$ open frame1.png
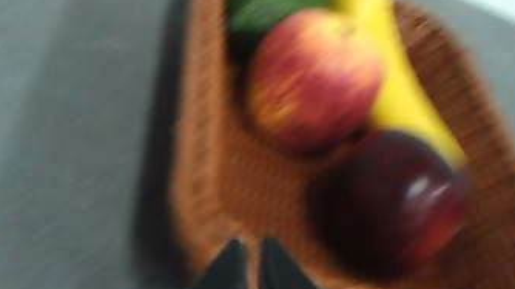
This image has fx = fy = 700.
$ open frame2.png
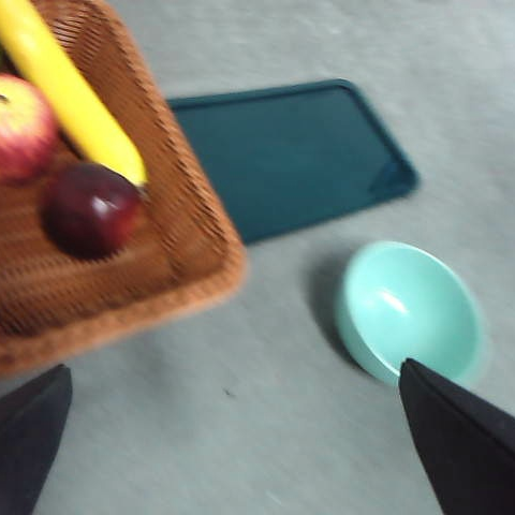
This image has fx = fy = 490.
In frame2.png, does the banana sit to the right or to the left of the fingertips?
left
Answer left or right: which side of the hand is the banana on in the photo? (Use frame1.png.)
right
